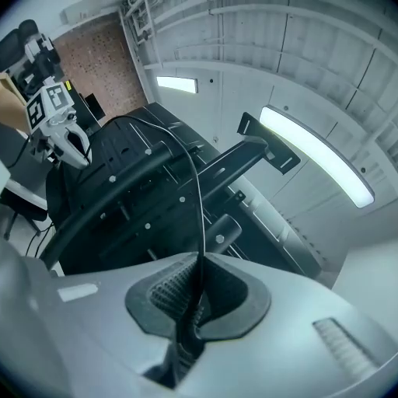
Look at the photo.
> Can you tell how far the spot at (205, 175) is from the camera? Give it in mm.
265 mm
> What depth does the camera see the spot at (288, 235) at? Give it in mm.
343 mm
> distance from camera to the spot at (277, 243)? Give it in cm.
32 cm
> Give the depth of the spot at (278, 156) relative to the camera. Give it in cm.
35 cm
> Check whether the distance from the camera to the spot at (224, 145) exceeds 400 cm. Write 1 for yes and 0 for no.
0
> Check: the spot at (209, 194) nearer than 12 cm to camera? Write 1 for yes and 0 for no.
0
